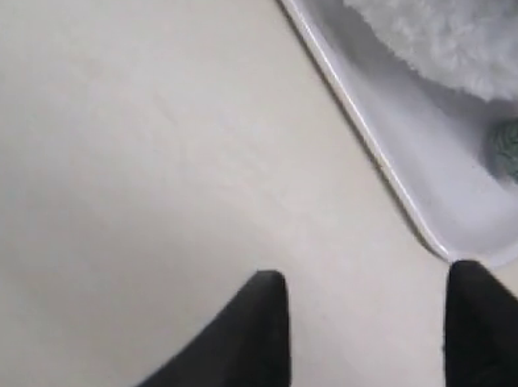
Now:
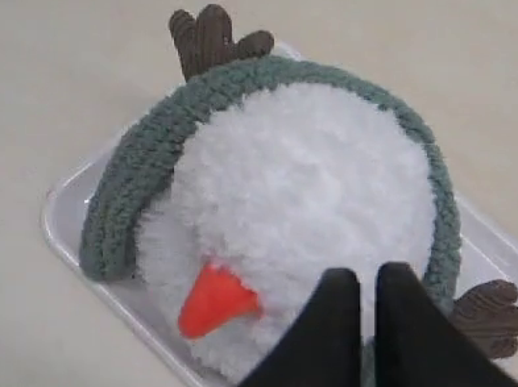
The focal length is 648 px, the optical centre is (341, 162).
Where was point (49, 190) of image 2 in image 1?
out of view
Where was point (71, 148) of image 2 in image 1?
out of view
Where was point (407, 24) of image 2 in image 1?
out of view
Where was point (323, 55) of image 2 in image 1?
out of view
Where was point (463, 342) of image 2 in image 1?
on the gripper
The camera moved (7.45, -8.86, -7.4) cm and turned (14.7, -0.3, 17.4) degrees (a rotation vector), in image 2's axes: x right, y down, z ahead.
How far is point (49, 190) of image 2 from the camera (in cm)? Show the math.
Same point in image 1: out of view, so can't triangulate
Depth by eye ≈ 39.5 cm
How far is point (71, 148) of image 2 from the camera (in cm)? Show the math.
Same point in image 1: out of view, so can't triangulate
Depth by eye ≈ 40.7 cm
